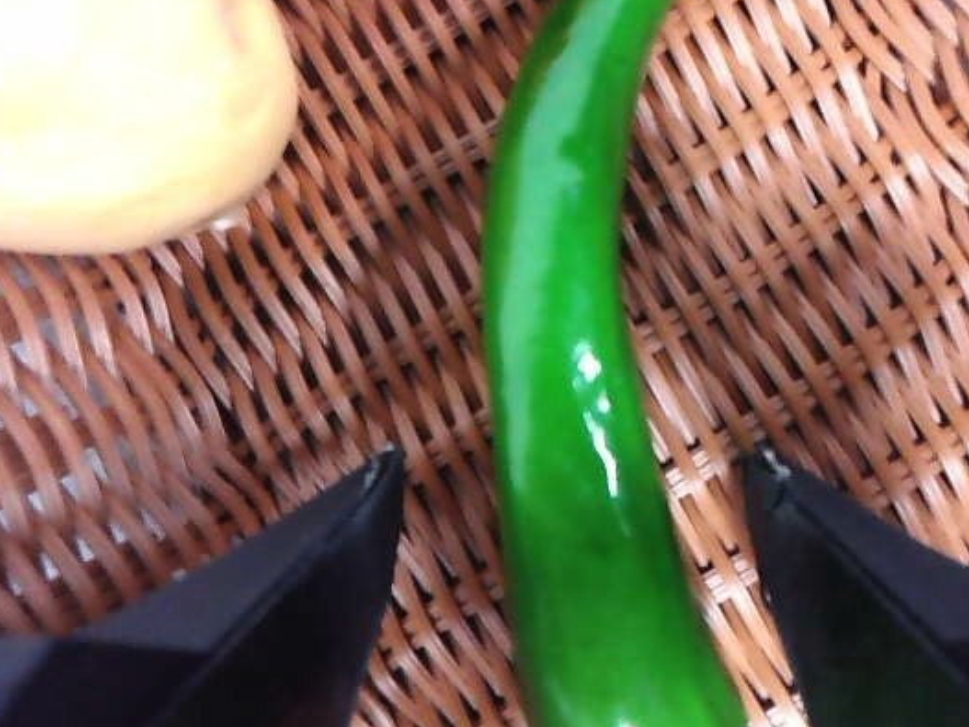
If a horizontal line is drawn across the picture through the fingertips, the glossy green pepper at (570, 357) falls above it.
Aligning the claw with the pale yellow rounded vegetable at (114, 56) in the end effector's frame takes 5.8 cm to the left and 6.4 cm up.
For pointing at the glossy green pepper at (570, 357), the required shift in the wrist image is up.
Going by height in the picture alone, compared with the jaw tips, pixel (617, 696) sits lower.
